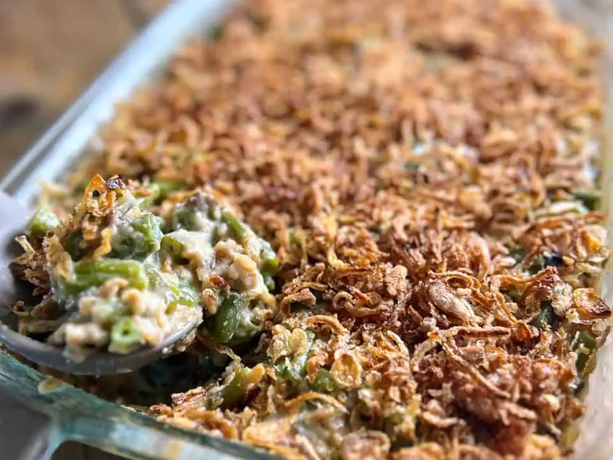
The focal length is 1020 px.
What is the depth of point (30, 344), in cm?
31.4
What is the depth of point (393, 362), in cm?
32.5
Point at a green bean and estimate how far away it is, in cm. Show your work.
Pixel: (105, 274)
Edge pixels: (64, 281), (144, 270)
Size in pixels = sqrt((144 - 64)^2 + (281 - 270)^2) = 81 px
Actual size: about 2.5 cm
Distance = focal length * actual size / size in pixels = 1020 * 2.5 / 81 = 31.5 cm
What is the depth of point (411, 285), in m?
0.356
